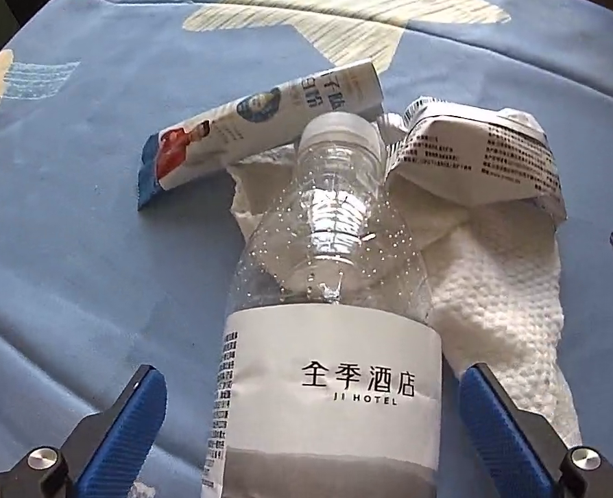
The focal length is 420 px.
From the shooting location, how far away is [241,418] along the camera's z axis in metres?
0.092

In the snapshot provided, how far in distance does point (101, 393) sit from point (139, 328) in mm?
33

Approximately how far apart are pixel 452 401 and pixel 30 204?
0.775 ft

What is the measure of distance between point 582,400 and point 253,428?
13.1 centimetres

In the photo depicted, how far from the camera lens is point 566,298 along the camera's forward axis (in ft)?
0.504

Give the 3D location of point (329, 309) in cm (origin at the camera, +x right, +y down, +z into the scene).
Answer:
(0.5, 1.4, 10.0)

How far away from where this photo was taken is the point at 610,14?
0.832 feet

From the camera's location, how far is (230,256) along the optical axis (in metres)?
0.177

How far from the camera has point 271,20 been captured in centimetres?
25.5

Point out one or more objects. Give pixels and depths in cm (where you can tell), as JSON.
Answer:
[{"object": "blue tablecloth", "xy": [49, 257], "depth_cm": 18.7}, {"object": "crumpled printed paper", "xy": [482, 153], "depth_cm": 14.9}, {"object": "snack wrapper", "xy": [256, 119], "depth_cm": 17.0}, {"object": "empty clear plastic bottle", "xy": [324, 415]}, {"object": "white paper towel", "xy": [502, 291], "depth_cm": 13.9}]

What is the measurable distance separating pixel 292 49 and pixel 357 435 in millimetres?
222

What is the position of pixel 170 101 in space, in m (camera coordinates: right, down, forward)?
(-0.079, -0.086, 0.227)

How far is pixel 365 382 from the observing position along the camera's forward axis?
0.092m

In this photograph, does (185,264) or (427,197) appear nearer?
(427,197)

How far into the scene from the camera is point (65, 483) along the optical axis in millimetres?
63

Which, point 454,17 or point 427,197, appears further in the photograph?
point 454,17

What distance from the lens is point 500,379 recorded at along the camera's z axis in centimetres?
12.2

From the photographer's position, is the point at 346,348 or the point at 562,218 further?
the point at 562,218
